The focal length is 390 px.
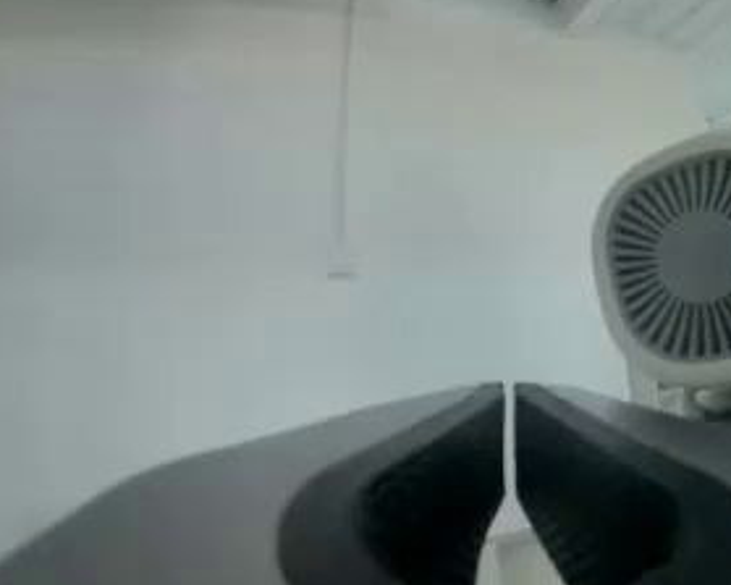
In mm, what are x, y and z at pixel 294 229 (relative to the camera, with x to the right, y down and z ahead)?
(-209, -177, 1200)

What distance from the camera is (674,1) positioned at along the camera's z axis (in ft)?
3.83

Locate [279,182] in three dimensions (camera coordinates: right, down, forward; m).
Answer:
(-0.267, -0.316, 1.203)

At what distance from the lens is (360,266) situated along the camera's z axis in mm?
1210

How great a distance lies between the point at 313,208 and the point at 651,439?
1.20 m

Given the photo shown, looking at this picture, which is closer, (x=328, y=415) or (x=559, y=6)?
(x=328, y=415)

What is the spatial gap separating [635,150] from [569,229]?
574mm

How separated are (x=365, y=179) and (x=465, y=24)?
79.5cm

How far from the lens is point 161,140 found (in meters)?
1.17

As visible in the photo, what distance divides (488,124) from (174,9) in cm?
120.2

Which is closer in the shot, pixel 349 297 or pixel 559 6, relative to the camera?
pixel 349 297

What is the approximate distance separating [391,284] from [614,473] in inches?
45.45

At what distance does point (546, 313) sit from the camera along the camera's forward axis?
125.8cm

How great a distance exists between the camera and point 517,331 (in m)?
1.24

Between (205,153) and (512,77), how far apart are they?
1.13 m

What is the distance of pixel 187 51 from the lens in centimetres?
119.3

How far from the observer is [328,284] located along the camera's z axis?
1199 millimetres

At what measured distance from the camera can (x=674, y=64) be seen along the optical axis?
1.46m

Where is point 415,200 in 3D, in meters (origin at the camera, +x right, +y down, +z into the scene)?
(0.149, -0.287, 1.240)

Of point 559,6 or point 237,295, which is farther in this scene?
point 559,6

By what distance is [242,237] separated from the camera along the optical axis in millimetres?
1182
